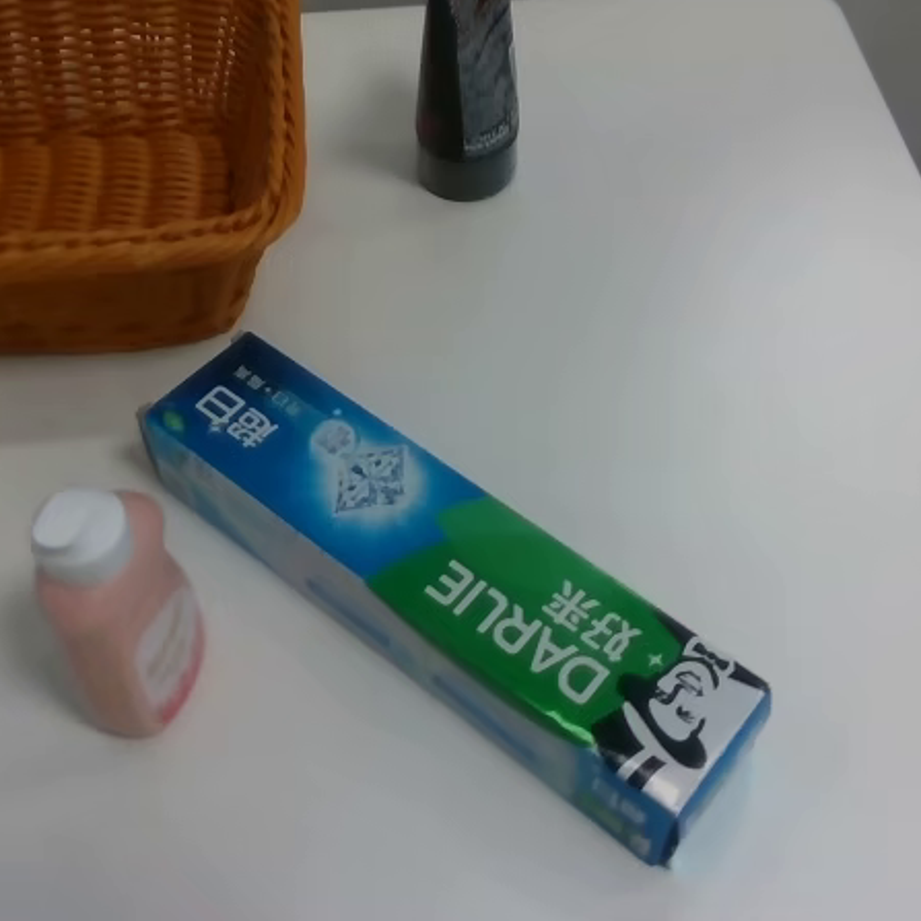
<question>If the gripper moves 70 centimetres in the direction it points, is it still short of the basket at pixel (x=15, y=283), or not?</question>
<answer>No.</answer>
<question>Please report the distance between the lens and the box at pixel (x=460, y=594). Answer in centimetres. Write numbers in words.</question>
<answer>Forty-one centimetres.</answer>
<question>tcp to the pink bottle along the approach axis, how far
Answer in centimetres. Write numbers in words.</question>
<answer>Twenty-two centimetres.</answer>
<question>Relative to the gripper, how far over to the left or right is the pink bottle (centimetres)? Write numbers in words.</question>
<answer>Nine centimetres left.</answer>
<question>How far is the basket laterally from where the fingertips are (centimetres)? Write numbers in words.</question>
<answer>Fifteen centimetres left.</answer>
